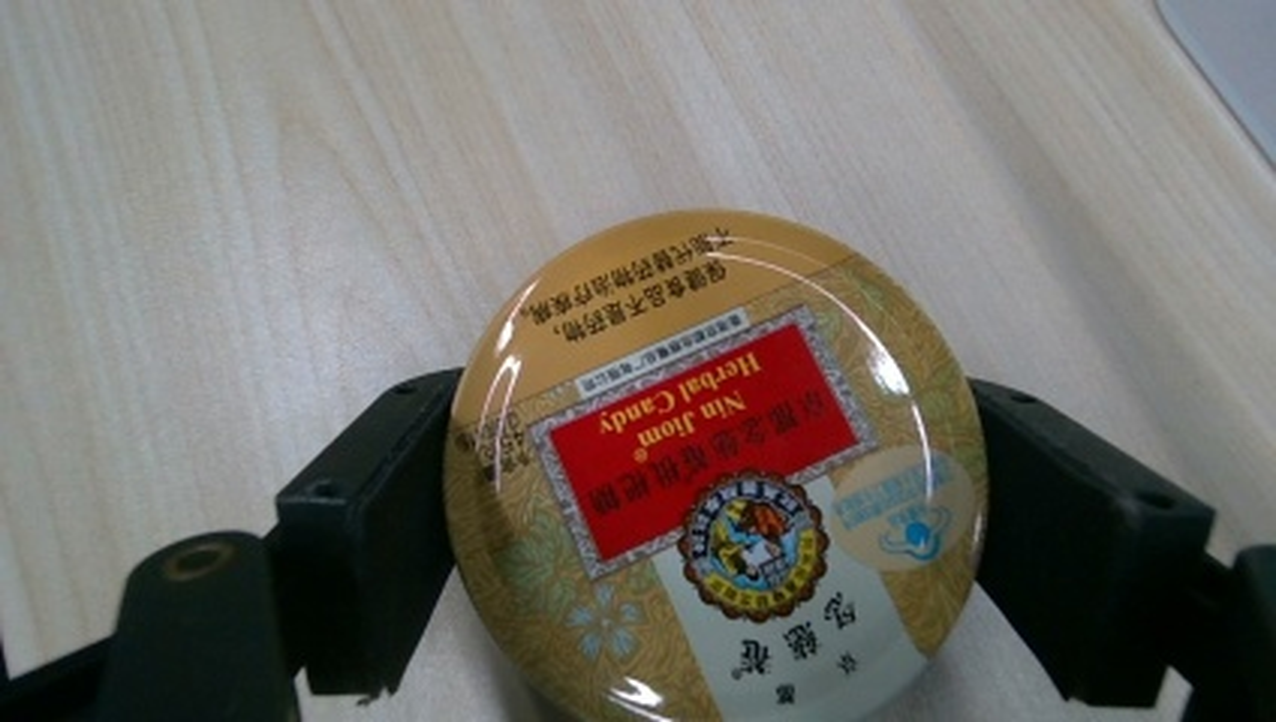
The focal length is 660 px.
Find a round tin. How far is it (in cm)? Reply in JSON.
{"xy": [714, 488], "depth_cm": 7.5}
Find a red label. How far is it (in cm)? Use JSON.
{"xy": [738, 413], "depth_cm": 7.7}
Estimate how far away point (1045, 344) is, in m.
0.112
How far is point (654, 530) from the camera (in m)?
0.074
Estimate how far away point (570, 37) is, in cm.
12.8
